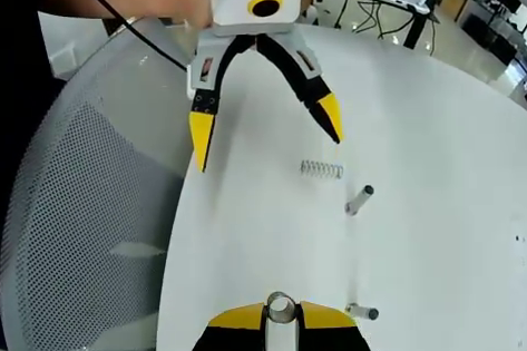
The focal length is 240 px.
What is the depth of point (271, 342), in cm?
21.8
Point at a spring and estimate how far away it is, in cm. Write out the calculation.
Location: (320, 169)
Opposite edges: (301, 167), (342, 173)
Apparent size = √((342 - 301)² + (173 - 167)²) = 41 px
Actual size ≈ 5.3 cm
Depth = focal length · actual size / apparent size = 240 · 5.3 / 41 = 31.0 cm
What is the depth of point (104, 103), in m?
0.192
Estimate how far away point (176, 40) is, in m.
0.267
